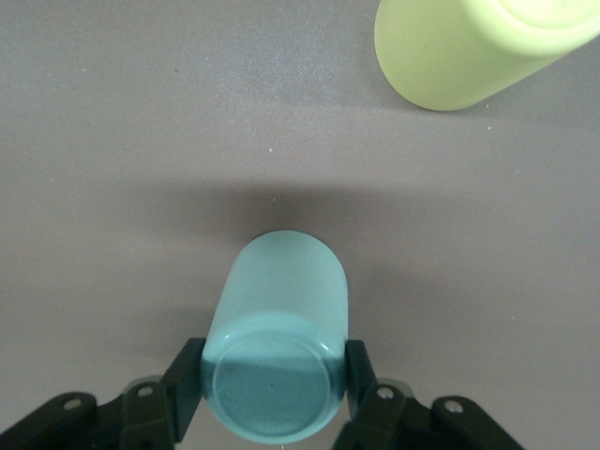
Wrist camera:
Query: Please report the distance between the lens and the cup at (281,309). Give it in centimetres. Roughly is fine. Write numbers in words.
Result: Thirteen centimetres.
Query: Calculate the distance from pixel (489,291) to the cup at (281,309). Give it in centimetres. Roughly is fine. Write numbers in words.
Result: Fourteen centimetres.
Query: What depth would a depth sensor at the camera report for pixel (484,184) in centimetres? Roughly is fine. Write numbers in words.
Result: Twenty centimetres.
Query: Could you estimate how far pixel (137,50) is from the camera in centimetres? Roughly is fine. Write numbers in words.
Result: Eighteen centimetres.
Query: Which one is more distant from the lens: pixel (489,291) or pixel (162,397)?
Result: Pixel (489,291).
